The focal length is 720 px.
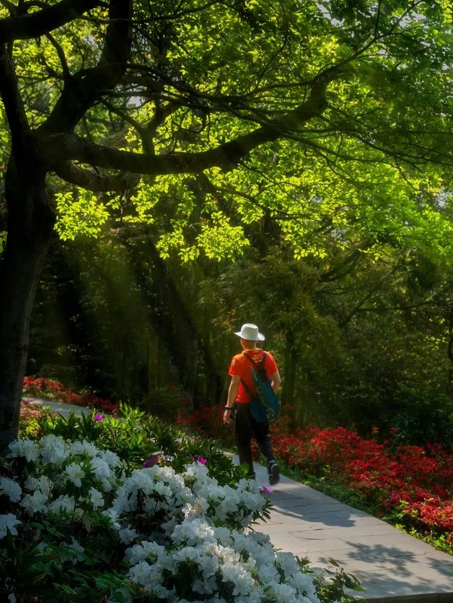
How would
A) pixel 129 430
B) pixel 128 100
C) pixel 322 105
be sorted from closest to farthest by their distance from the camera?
pixel 129 430 < pixel 322 105 < pixel 128 100

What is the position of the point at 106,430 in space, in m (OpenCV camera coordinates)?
(-0.92, 0.98, 5.52)

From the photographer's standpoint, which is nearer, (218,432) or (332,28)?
(332,28)

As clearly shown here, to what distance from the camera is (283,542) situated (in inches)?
266

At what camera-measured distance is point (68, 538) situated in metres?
3.54

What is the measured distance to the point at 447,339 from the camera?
1853 centimetres

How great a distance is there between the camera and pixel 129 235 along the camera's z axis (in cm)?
1839

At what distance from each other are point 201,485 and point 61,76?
6721 mm

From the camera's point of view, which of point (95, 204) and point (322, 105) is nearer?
point (322, 105)

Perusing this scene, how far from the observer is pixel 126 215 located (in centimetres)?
1742

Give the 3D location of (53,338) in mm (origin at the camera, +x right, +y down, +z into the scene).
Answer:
(-5974, 1293, 24983)

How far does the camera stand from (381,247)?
15832 mm

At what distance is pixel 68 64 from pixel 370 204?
6.18m

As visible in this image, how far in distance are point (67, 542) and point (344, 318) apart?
15.4m

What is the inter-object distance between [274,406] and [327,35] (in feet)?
13.8

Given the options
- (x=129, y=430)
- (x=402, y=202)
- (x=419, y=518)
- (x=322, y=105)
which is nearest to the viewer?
(x=129, y=430)

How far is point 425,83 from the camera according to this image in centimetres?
679

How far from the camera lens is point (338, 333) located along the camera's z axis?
15202 millimetres

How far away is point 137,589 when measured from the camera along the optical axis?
9.93ft

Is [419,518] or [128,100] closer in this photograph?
[419,518]

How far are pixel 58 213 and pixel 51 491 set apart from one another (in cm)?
923

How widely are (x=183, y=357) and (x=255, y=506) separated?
16.1 meters

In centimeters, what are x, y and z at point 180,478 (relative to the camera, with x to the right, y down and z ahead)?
(-25, 96, 393)
